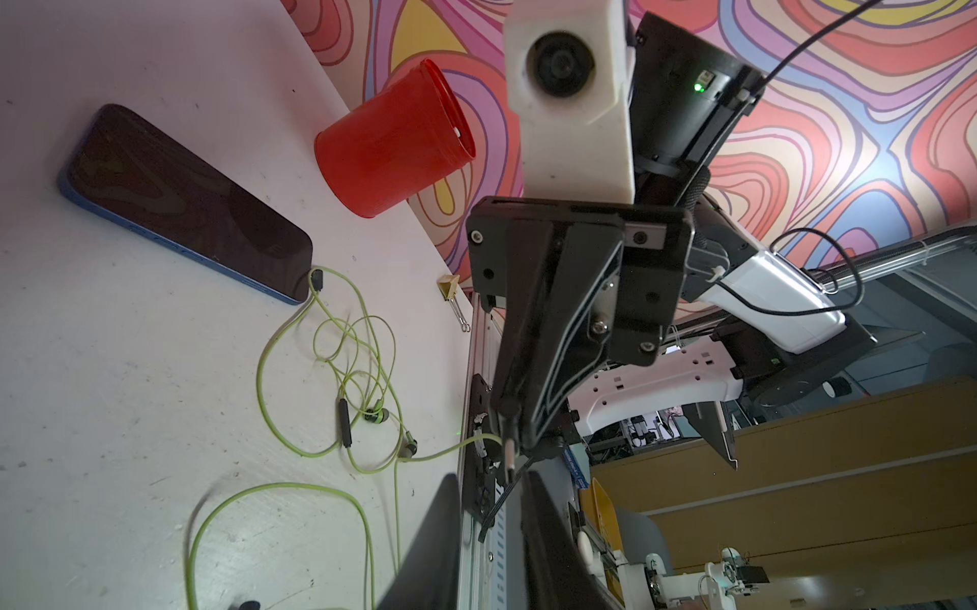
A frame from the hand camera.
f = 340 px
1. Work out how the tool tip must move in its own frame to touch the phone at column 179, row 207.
Left: 20.1 centimeters, up: 3.9 centimeters and forward: 16.0 centimeters
